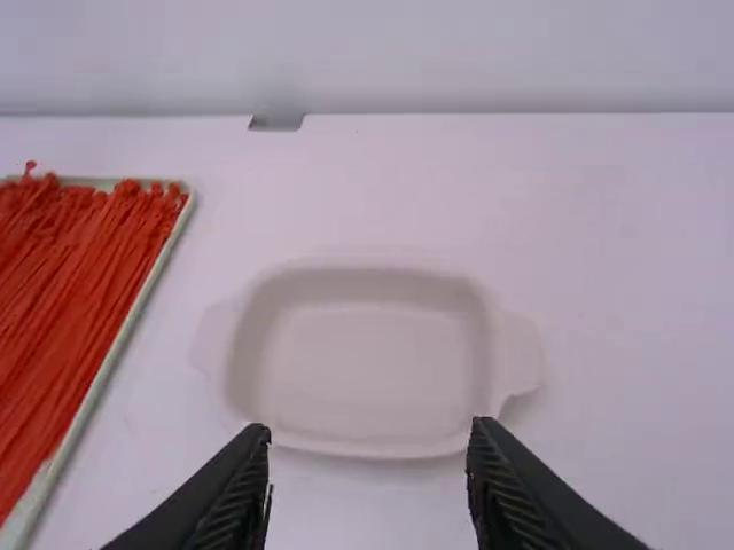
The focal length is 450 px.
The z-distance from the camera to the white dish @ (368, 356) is 13.5 inches.
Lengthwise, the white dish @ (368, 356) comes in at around 8.6 inches.
